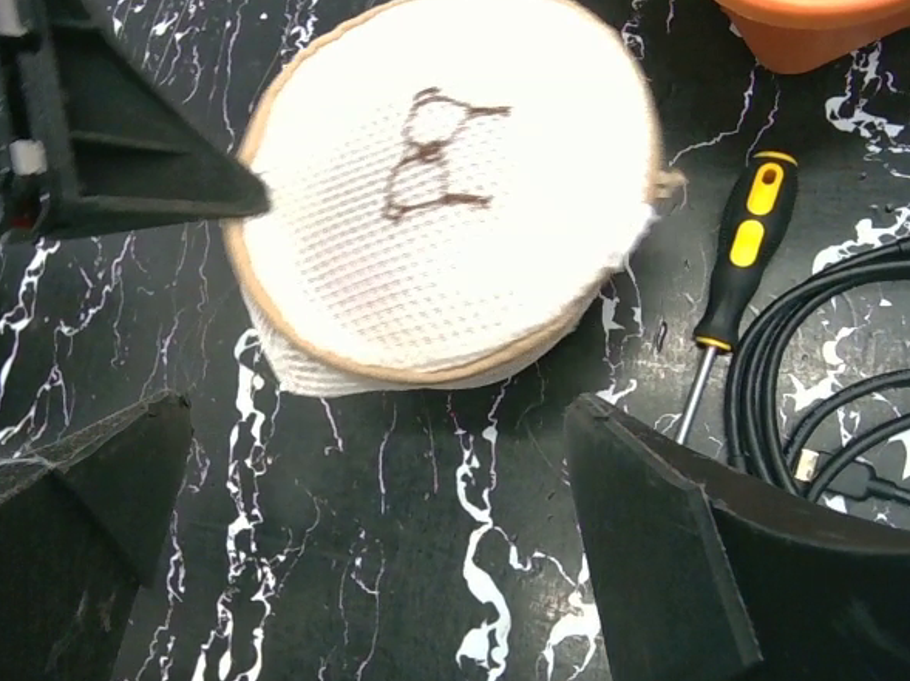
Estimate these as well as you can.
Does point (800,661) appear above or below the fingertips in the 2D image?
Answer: In the 2D image, point (800,661) is below the fingertips.
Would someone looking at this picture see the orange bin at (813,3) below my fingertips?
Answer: No.
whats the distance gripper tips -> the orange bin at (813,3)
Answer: Distance from the claw tips to the orange bin at (813,3) is estimated at 181 millimeters.
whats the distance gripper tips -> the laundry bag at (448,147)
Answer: Distance from the claw tips to the laundry bag at (448,147) is estimated at 116 millimeters.
